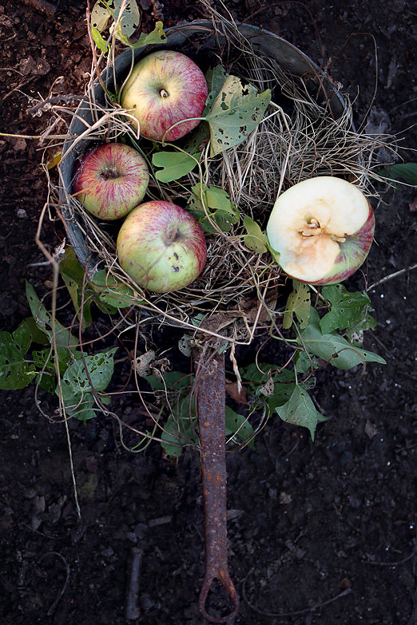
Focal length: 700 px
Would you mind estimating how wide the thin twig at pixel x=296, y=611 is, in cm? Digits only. 0.3
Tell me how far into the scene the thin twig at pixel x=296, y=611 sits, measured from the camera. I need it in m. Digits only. 0.520
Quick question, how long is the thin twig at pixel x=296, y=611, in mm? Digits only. 76
